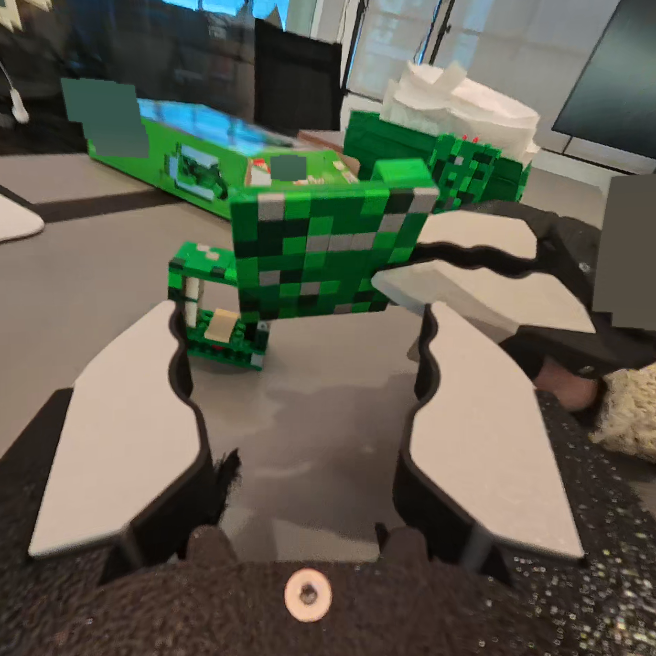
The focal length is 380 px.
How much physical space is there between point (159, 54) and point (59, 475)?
15.143ft

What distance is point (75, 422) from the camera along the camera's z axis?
0.248 feet

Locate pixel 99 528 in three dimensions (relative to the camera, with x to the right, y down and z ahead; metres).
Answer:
(-0.036, 0.031, 0.058)

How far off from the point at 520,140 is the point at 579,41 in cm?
377.9

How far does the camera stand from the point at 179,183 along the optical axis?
0.459 metres

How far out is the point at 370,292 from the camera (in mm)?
160

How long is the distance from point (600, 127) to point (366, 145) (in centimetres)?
237.9

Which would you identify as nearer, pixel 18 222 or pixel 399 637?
pixel 399 637

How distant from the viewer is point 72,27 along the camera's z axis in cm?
324.3

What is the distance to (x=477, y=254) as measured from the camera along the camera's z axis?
0.169 m

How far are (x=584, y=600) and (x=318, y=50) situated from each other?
6.256 ft

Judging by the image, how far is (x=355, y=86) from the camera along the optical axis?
13.345 ft

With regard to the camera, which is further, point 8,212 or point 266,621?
point 8,212

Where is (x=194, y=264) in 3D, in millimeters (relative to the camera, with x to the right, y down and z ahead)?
(-78, -37, 218)

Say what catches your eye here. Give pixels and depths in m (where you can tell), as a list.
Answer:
- green lego box [202,162]: 0.432 m
- flat green pixel-pattern lego panel [322,256]: 0.136 m
- small open green frame build [215,311]

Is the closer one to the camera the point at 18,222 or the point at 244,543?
the point at 244,543

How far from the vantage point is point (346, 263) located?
142 mm

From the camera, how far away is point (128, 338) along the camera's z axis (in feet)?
0.329
